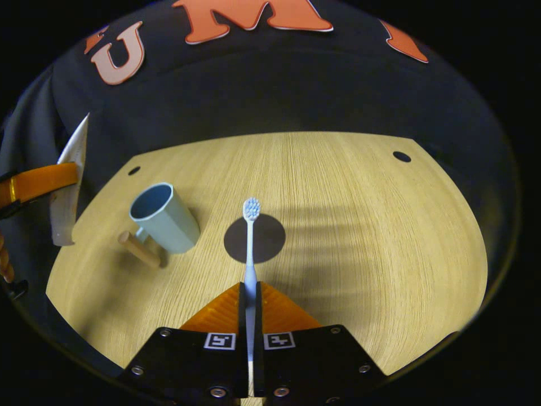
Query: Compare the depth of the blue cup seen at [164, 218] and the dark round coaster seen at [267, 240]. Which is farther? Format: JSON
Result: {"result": "dark round coaster"}
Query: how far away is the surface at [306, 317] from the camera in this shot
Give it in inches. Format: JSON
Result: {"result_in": 3.4}
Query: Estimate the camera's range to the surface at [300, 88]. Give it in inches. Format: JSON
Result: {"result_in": 14.1}
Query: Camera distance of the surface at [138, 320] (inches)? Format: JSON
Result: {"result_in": 5.7}
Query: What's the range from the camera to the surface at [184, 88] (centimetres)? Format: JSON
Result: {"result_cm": 35.4}
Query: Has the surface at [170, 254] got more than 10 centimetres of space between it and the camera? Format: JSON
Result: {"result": true}
